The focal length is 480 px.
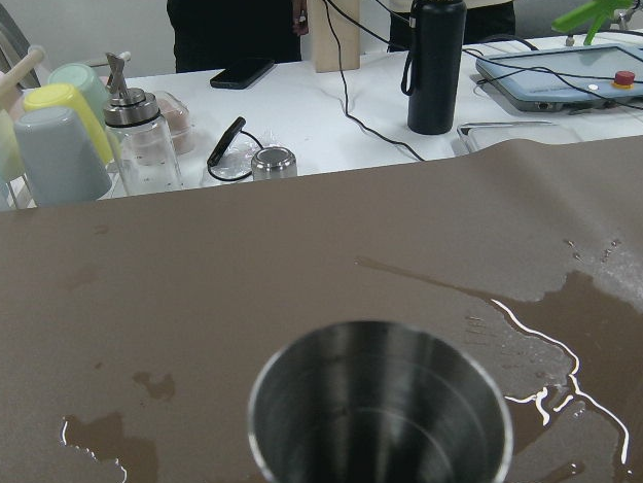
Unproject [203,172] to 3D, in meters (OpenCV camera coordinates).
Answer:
(-0.167, -0.097, 0.675)

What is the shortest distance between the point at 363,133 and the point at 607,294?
1.653 ft

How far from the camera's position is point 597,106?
78.1 centimetres

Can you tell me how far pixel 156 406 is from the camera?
0.26 meters

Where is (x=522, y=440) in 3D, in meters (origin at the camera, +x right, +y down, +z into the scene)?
(0.099, 0.098, 0.235)

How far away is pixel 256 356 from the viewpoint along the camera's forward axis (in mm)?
284

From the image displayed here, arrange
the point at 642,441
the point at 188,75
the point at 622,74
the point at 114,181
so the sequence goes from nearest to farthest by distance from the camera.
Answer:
the point at 642,441 < the point at 114,181 < the point at 622,74 < the point at 188,75

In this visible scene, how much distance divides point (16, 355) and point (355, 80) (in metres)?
0.80

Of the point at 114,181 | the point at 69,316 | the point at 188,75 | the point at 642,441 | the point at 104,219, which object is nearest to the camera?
the point at 642,441

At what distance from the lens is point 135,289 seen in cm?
33.5

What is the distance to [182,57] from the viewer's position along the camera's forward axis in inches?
51.51

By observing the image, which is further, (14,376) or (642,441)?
(14,376)

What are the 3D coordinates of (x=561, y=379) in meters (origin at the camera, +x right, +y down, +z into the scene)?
(0.131, 0.076, 0.261)

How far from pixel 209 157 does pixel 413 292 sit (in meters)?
0.48

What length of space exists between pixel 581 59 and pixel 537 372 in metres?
0.84

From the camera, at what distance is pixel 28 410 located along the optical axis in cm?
26.1

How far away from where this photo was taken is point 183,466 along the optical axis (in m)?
0.23

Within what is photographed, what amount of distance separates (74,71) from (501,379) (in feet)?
1.82

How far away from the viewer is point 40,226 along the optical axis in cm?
40.5

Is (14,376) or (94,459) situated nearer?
(94,459)

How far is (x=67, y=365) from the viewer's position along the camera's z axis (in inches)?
11.23

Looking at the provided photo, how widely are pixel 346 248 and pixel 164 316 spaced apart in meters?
0.14

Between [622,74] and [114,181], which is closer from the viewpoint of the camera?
[114,181]
